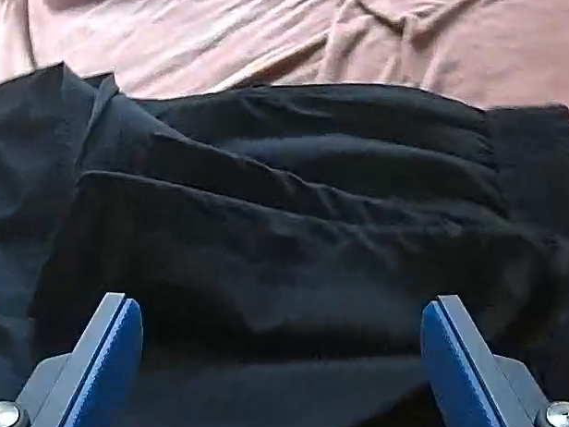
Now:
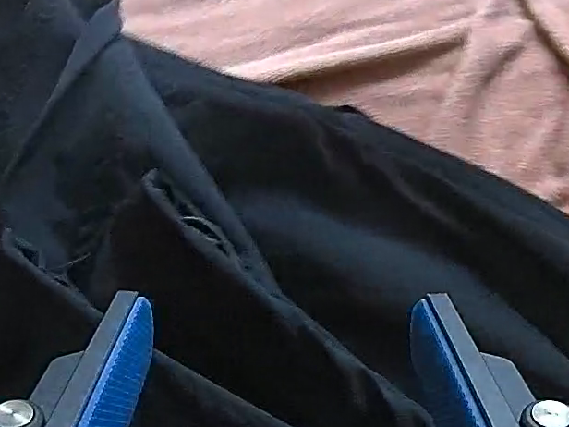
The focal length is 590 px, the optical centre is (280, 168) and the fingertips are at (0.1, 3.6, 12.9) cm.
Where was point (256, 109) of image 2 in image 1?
[210, 102]
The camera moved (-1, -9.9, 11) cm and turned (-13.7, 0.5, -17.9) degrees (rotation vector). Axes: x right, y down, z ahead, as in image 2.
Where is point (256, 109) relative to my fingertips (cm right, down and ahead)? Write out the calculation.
In image 1: (210, 102)
Lens distortion: small
Corrected for the turn = (210, 102) rotated by (13.7, -0.5, 17.9) degrees = (248, -66)
Parallax in y = -66 - 109 = -175 px
Pixels from centre = -66 - 168 = -234 px
Depth = (focal length * move down - pixels from centre * move ahead) / parallax = (590 * (-9.9) - (-234) * 11) / (-175) = (-5841 - (-2574)) / (-175) = -3267 / (-175) = 18.7 cm
Right of the camera = (x - centre x) * depth / focal length = (256 - 280) * 18.7 / 590 = -0.8 cm
Down from the camera = (y - centre y) * depth / focal length = (109 - 168) * 18.7 / 590 = -1.9 cm
From the fingertips = (right, down, depth) - fingertips = (-0.8, -1.9, 18.7) - (0.1, 3.6, 12.9) = (-0.9, -5.5, 5.8) cm
Between the fingers? no
